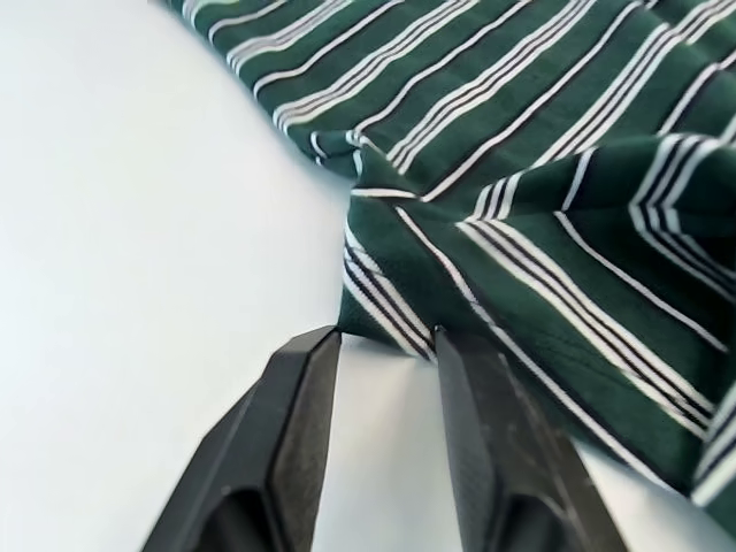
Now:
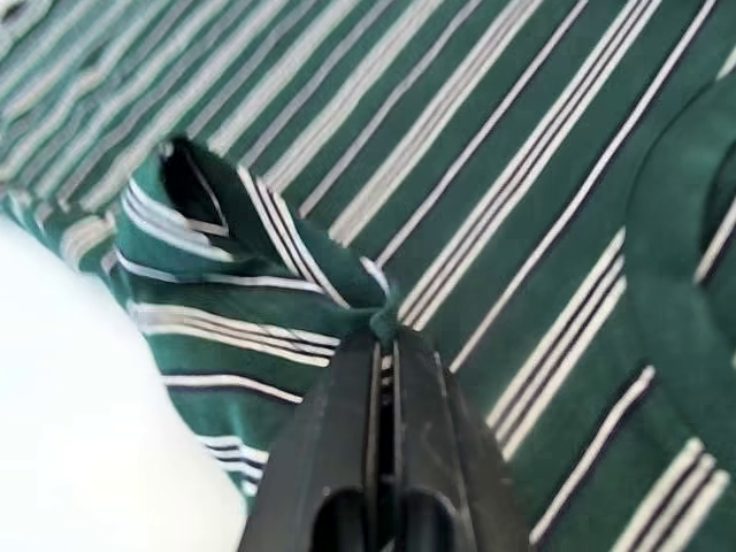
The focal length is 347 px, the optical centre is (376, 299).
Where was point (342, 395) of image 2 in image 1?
on the gripper
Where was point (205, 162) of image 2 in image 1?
moved
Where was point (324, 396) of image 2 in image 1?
on the gripper
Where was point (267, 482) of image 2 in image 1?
on the gripper
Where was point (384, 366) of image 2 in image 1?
on the gripper
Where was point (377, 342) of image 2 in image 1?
on the gripper
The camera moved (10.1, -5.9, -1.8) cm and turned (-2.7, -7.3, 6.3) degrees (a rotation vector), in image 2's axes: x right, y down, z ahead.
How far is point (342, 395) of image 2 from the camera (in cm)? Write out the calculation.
In image 1: it moves with the camera, so can't triangulate
Estimated depth ≈ 6.9 cm
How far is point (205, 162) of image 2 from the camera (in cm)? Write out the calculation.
In image 1: it moved, so can't triangulate
Estimated depth ≈ 10.4 cm
